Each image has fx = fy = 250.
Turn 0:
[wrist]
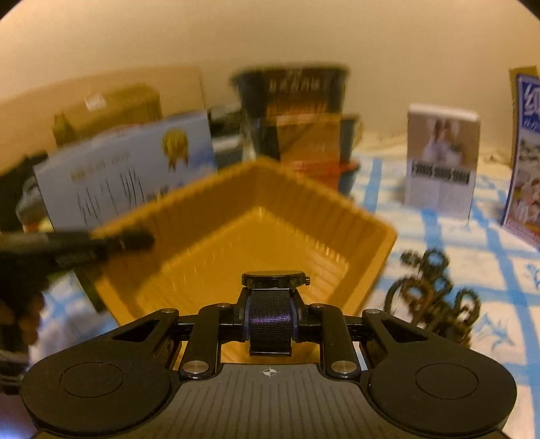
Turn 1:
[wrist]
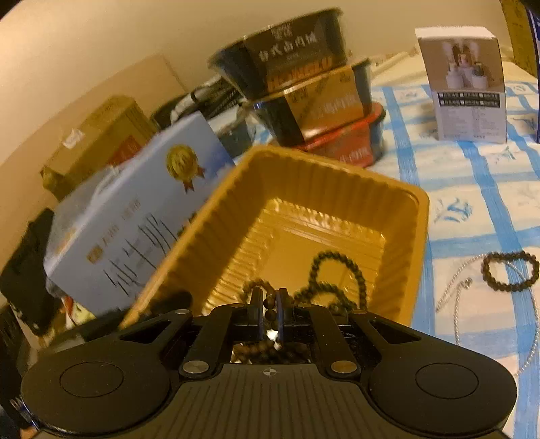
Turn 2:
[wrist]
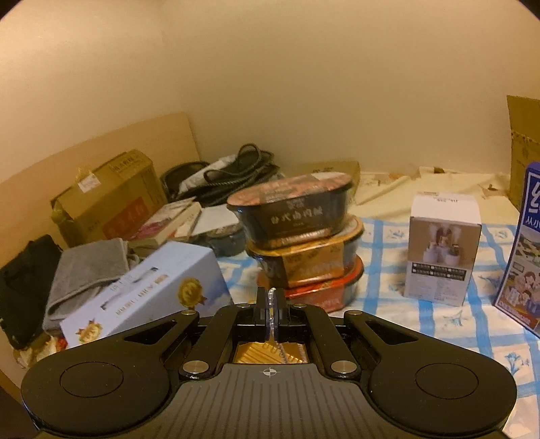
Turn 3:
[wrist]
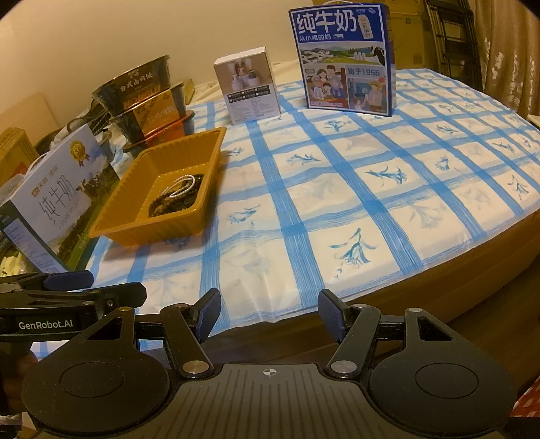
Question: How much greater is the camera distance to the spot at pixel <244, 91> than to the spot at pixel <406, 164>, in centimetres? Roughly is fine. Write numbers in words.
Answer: twenty centimetres

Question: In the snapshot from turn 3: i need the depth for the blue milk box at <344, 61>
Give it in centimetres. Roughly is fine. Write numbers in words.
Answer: forty-seven centimetres

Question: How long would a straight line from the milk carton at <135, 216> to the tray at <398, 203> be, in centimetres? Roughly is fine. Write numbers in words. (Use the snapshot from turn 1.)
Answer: twenty-nine centimetres

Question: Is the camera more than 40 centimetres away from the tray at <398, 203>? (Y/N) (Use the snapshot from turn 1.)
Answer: N

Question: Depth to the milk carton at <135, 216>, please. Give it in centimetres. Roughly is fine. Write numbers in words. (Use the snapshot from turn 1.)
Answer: twenty-five centimetres

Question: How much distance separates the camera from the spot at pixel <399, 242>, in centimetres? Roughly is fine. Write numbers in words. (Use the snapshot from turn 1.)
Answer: twenty-five centimetres

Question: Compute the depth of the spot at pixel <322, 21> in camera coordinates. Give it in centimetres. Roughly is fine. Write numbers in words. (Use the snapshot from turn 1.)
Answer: twenty-three centimetres

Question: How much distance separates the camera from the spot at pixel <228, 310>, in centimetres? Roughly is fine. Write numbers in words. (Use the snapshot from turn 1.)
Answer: nine centimetres

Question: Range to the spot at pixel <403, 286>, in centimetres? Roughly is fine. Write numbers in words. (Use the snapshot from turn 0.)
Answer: twenty-five centimetres

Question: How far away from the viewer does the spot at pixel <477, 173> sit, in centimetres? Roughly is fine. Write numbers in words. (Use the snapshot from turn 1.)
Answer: twenty-six centimetres

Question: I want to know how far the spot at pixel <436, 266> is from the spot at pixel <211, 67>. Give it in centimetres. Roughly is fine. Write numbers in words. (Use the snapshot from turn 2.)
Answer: one hundred thirty-nine centimetres

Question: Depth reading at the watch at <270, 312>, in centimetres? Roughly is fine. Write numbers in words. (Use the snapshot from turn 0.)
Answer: ten centimetres

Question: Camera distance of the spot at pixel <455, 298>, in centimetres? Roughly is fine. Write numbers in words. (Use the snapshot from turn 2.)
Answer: thirty-nine centimetres

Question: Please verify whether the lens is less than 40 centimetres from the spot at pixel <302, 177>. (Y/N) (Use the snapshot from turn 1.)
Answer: Y

